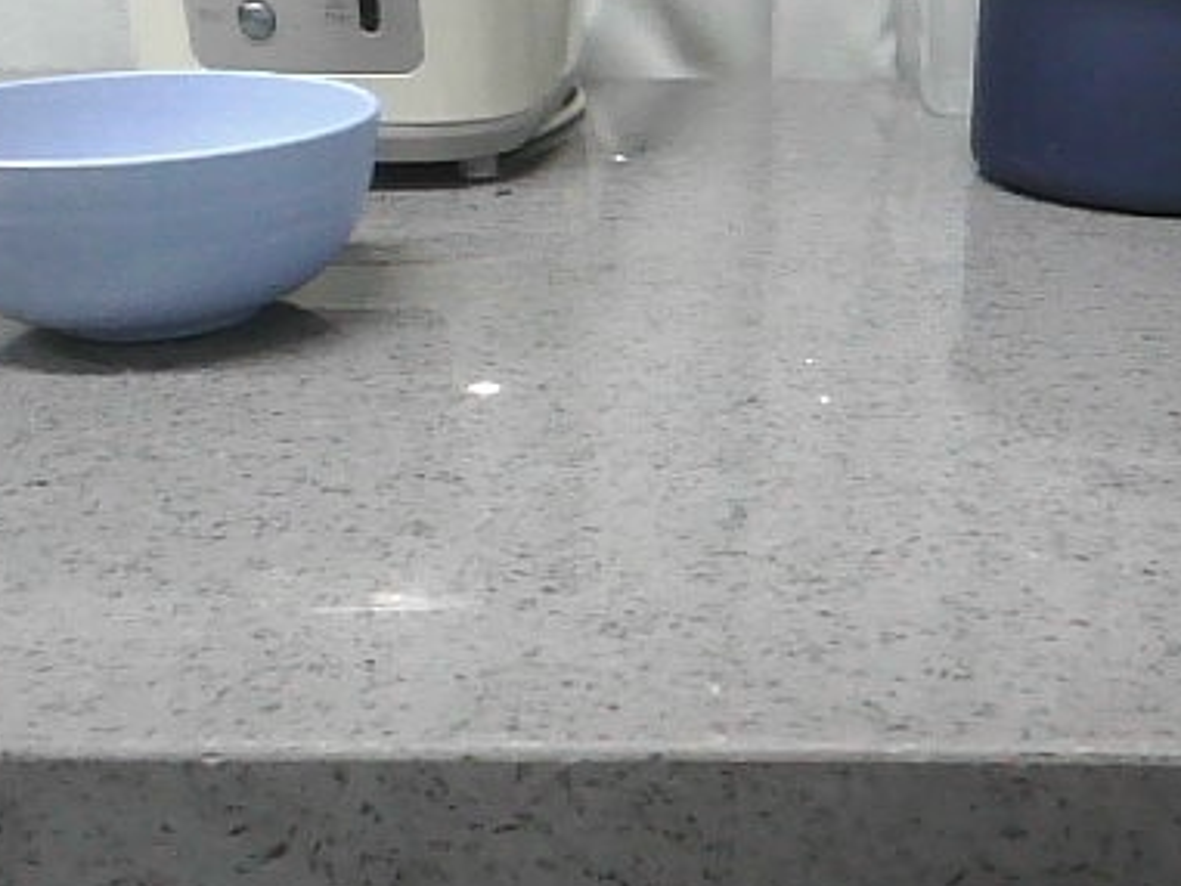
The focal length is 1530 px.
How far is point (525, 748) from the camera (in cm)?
24.3
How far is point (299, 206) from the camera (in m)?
0.399
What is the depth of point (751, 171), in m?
0.892
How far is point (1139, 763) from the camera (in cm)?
24.3
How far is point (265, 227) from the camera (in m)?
0.394
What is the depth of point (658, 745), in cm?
24.5
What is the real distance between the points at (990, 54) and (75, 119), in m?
0.315
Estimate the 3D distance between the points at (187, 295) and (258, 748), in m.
0.190
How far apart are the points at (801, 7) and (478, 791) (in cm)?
64.8
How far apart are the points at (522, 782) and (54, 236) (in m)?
0.218
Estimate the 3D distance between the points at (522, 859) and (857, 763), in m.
0.058
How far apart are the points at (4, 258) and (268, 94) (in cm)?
12.9
